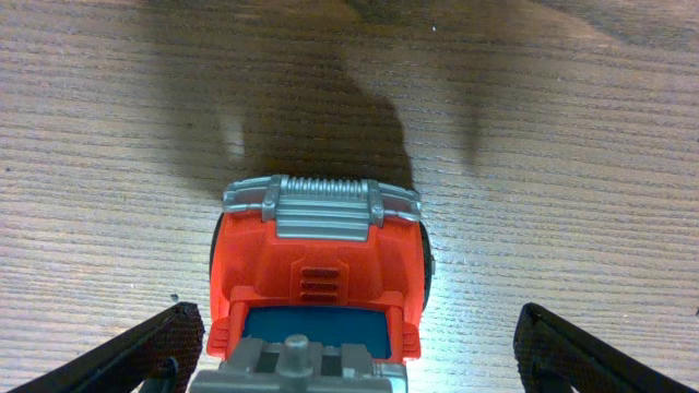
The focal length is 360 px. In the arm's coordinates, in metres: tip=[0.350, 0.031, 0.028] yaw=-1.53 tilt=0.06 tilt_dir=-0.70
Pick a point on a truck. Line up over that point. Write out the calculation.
Truck: at (317, 277)
Spot straight below the gripper: (348, 322)
Offset right in the picture ≈ -0.008 m
Offset up in the picture ≈ 0.014 m
Picture right, in the arm's axes = (cos(yaw), sin(yaw)) = (cos(-1.53), sin(-1.53)) = (0.041, -0.999)
Picture up, in the arm's axes = (-sin(yaw), cos(yaw)) = (0.999, 0.041)
Move = offset right × picture right + offset up × picture up = -0.008 × (0.041, -0.999) + 0.014 × (0.999, 0.041) = (0.014, 0.009) m
New position = tip + move = (0.350, 0.031) + (0.014, 0.009) = (0.364, 0.040) m
Length of the move = √(0.014² + 0.009²) = 0.017 m
Already lined up (within 0.02 m)? 0.017 < 0.02, so yes
